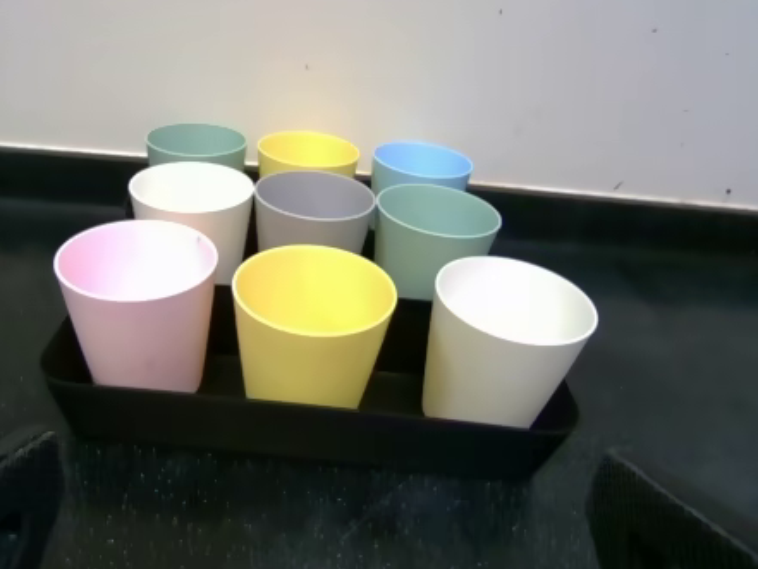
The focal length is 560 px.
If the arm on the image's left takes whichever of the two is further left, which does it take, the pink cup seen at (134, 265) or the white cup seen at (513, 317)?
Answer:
The pink cup
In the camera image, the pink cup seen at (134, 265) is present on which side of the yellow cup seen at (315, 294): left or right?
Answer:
Left
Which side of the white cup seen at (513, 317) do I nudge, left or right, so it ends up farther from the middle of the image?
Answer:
Left
